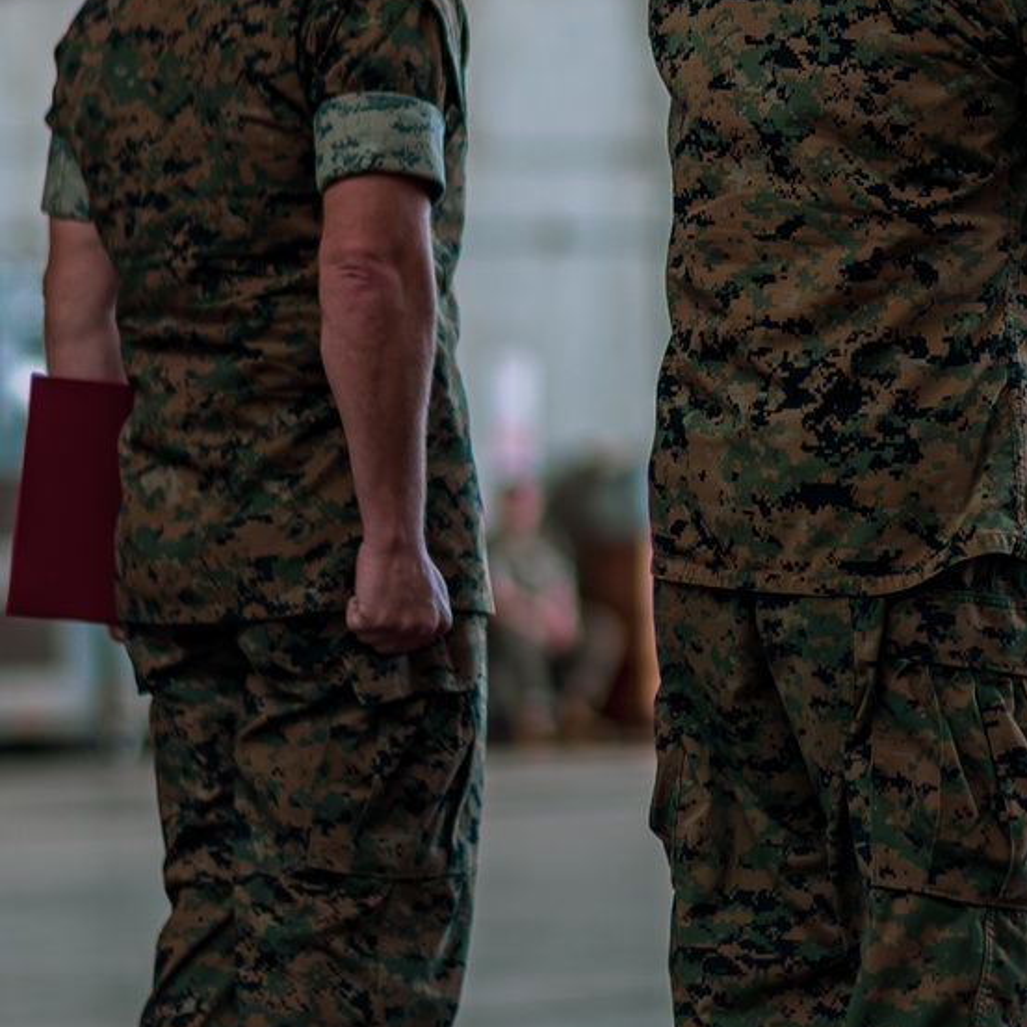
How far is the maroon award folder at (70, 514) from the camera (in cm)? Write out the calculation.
Endpoints: (83, 380), (61, 620)
True size ≈ 27.7 cm
Size in pixels = sqrt((83 - 61)^2 + (620 - 380)^2) = 241 px
Focal length ≈ 7320 px
Depth = focal length * true size / size in pixels = 7320 * 27.7 / 241 = 841.3 cm
